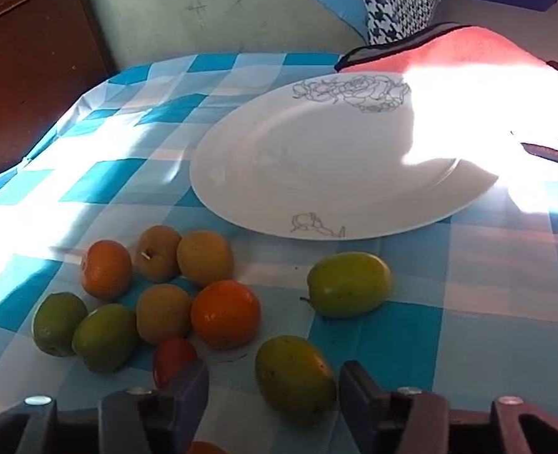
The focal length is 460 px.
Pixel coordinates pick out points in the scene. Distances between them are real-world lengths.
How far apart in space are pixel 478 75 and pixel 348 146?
126 mm

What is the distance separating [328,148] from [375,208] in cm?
8.1

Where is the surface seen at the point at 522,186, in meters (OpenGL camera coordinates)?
(0.143, 0.026, -0.248)

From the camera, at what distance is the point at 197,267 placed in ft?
0.73

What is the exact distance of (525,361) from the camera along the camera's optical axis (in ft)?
0.55

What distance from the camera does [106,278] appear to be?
0.23 meters

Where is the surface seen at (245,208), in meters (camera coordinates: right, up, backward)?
(-0.019, 0.010, -0.257)

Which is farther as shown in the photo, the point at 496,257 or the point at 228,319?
the point at 496,257

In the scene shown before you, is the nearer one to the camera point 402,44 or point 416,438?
point 416,438

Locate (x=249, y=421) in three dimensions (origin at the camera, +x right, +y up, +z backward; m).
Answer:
(-0.012, -0.077, -0.174)

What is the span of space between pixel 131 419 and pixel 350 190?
0.21 m

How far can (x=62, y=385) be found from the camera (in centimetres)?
20.4

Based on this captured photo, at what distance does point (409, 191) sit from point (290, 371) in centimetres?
13.3

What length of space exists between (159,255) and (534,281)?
187 mm

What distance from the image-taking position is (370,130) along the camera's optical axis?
31.4cm

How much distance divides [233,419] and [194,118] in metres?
0.29

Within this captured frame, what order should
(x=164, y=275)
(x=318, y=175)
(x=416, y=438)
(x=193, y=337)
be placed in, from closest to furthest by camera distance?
(x=416, y=438) → (x=193, y=337) → (x=164, y=275) → (x=318, y=175)

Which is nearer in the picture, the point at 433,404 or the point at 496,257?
the point at 433,404

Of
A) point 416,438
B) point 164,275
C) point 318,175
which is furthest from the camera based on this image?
point 318,175

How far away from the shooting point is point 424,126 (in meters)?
0.30

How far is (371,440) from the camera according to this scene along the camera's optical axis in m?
0.09

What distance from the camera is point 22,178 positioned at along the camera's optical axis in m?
0.40

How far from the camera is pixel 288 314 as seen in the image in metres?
0.21
